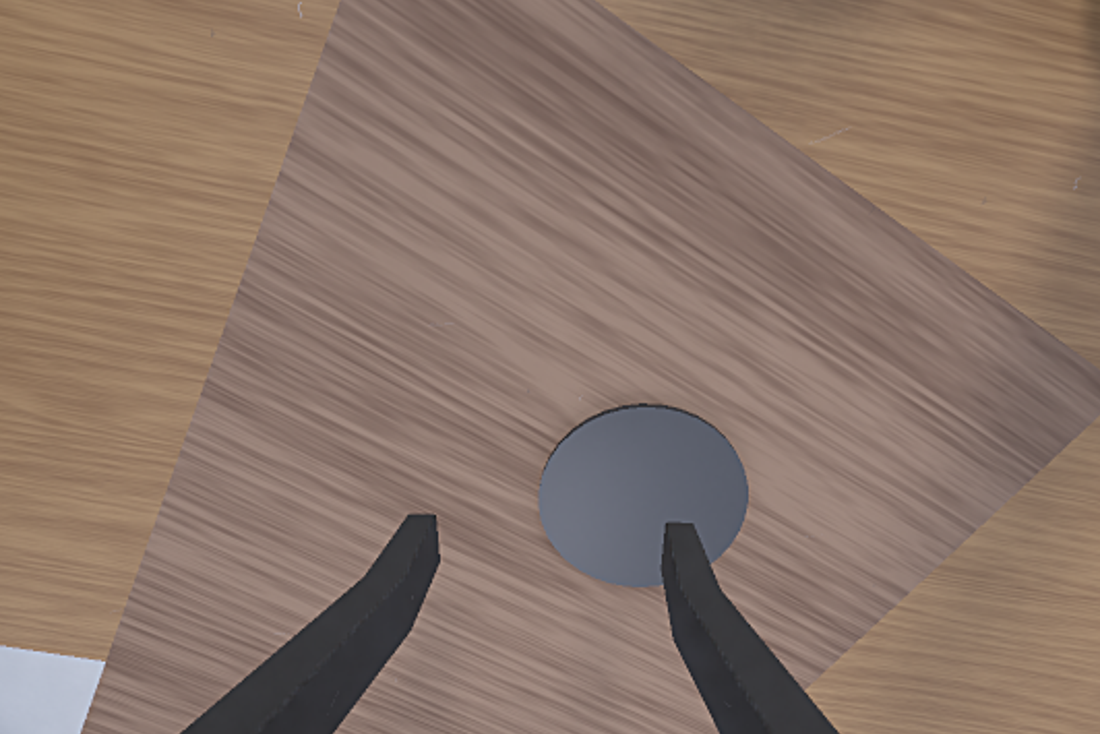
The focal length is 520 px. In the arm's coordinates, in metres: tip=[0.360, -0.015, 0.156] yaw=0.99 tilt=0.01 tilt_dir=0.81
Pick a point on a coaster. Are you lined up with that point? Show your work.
Coaster: pixel (639, 488)
Going straight down, the gripper lands at: (563, 436)
Offset right in the picture ≈ 0.033 m
Offset up in the picture ≈ -0.021 m
Picture right, in the arm's axes = (cos(yaw), sin(yaw)) = (cos(0.99), sin(0.99)) = (0.549, 0.836)
Picture up, in the arm's axes = (-sin(yaw), cos(yaw)) = (-0.836, 0.549)
Move = offset right * picture right + offset up * picture up = 0.033 * (0.549, 0.836) + (-0.021) * (-0.836, 0.549) = (0.036, 0.016) m
New position = tip + move = (0.360, -0.015) + (0.036, 0.016) = (0.396, 0.001) m
Length of the move = sqrt(0.036^2 + 0.016^2) = 0.039 m
Lined up (within 0.02 m)? 0.039 >= 0.02, so no
